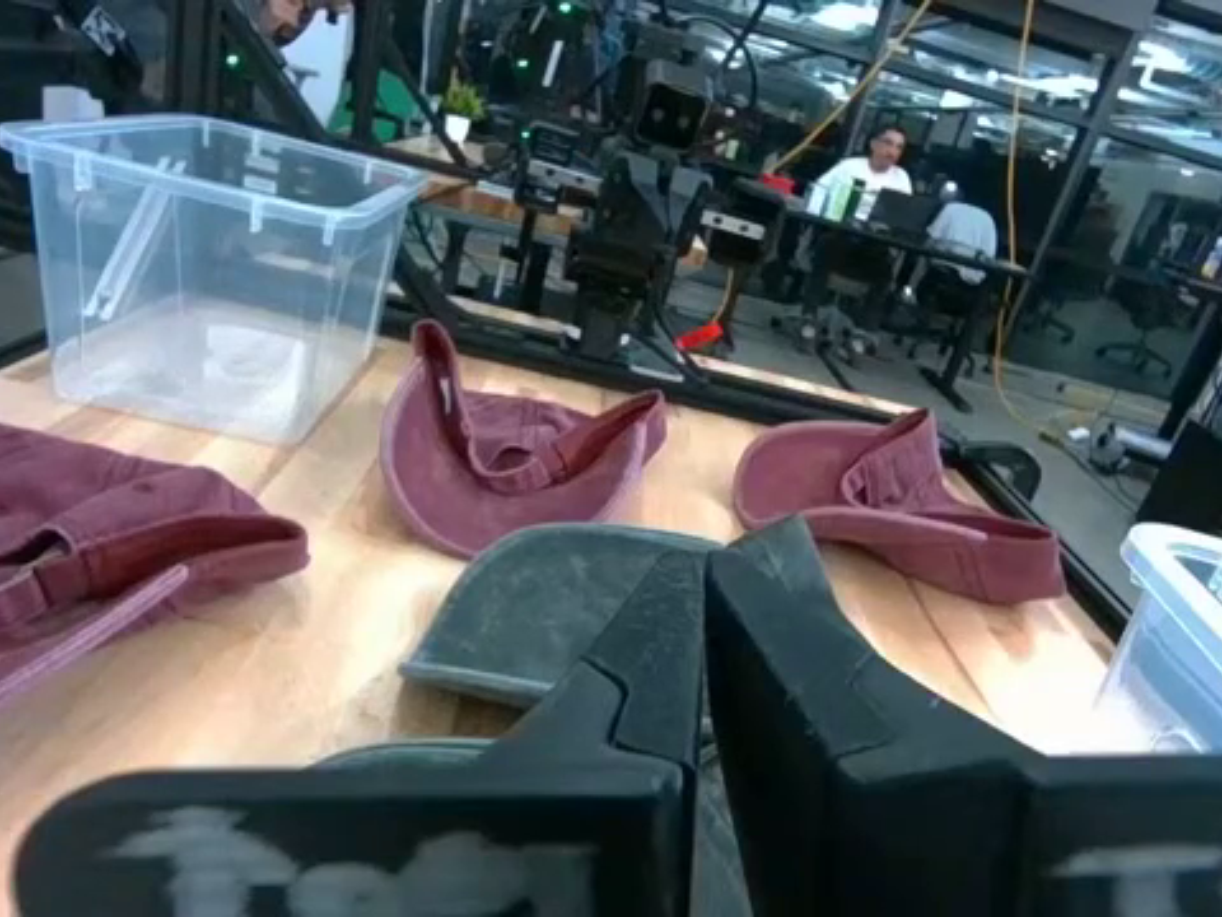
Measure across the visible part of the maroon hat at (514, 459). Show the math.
Physical size ≈ 14.3 cm
Edges: (386, 420), (622, 493)
Size in pixels = √((622 - 386)² + (493 - 420)²) = 247 px
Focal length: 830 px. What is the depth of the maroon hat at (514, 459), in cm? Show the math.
Distance = focal length × physical size / size in pixels = 830 × 14.3 / 247 = 48.1 cm
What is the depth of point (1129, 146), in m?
4.42
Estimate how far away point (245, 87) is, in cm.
67.0
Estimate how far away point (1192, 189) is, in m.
4.40
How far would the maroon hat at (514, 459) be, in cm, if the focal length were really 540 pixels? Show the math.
Distance = focal length × physical size / size in pixels = 540 × 14.3 / 247 = 31.3 cm
